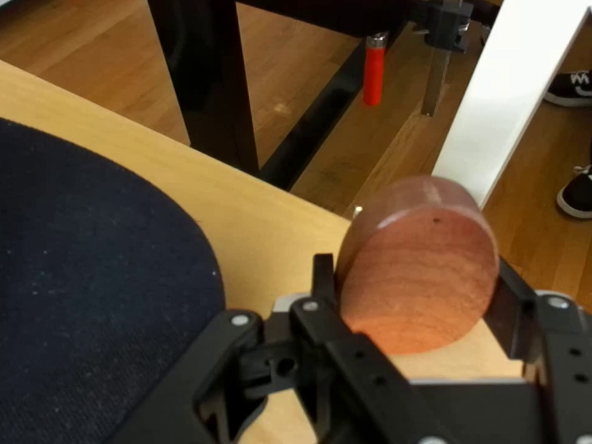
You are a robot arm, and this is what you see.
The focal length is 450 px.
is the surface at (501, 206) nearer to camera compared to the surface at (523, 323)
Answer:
no
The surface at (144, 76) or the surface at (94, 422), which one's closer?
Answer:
the surface at (94, 422)
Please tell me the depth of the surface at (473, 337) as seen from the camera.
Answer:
16.9cm
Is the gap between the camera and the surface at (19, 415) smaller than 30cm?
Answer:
yes
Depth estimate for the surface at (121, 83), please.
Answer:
148.2cm
